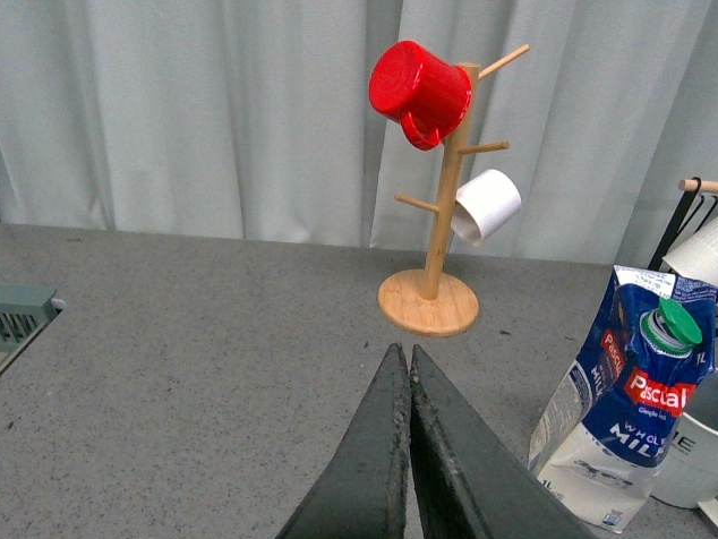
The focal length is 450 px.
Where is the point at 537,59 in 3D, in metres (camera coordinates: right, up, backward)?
(0.216, 0.255, -0.550)

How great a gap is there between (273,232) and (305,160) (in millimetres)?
134

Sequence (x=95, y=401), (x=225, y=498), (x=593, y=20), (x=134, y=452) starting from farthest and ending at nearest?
(x=593, y=20), (x=95, y=401), (x=134, y=452), (x=225, y=498)

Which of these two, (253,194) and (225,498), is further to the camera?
(253,194)

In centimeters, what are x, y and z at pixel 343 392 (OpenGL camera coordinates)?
(-1.6, -12.5, -45.9)

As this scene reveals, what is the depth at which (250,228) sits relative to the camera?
712 millimetres

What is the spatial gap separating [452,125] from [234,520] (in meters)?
0.38

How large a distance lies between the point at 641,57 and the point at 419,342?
1.446 ft

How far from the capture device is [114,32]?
560mm

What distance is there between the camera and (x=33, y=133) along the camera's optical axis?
0.63 m

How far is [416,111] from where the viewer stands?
400 mm

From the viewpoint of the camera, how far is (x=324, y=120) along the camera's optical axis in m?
0.60

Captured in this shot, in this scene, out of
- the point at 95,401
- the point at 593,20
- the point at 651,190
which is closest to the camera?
the point at 95,401

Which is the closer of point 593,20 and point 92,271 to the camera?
point 593,20

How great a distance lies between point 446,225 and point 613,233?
0.33 meters

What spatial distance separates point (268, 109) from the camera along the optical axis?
0.61 metres

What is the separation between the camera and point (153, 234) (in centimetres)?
70.3

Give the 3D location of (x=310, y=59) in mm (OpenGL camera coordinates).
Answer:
(-60, 262, -566)

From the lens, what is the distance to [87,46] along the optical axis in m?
0.58

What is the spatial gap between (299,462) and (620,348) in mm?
268

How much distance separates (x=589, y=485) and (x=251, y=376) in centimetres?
31.8

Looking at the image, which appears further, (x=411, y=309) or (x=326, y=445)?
(x=411, y=309)

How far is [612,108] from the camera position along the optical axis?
587 mm
